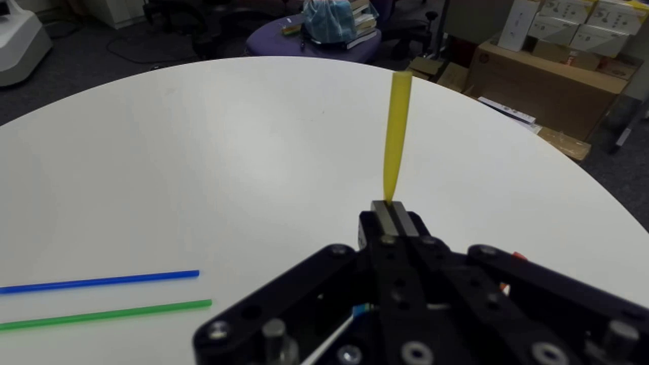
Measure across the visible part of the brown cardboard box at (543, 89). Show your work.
True size ≈ 24.8 cm
Edge pixels: (536, 117), (552, 62)
Apparent size = √((552 - 536)² + (117 - 62)²) = 57 px
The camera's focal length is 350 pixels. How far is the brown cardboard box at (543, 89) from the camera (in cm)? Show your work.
Depth = focal length × true size / apparent size = 350 × 24.8 / 57 = 152.3 cm
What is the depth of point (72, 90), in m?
2.111
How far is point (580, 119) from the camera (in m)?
1.530
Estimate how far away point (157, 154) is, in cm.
62.6
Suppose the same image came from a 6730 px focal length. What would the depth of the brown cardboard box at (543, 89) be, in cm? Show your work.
Depth = focal length × true size / apparent size = 6730 × 24.8 / 57 = 2928.1 cm
